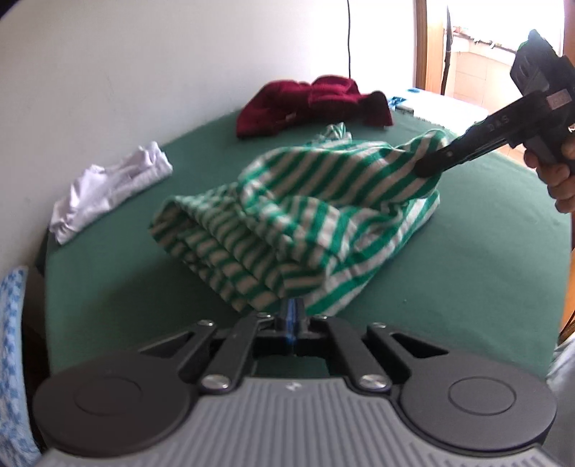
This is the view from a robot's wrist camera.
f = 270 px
closer one (the point at x=487, y=89, the point at x=509, y=204): point at x=509, y=204
the point at x=226, y=146/the point at x=208, y=89 farther from lens: point at x=208, y=89
distance camera to the point at x=130, y=148 (cm): 52.2
range to the point at x=431, y=77 (cm): 124.1
the point at x=478, y=61 depth from viewpoint (cm): 165.6
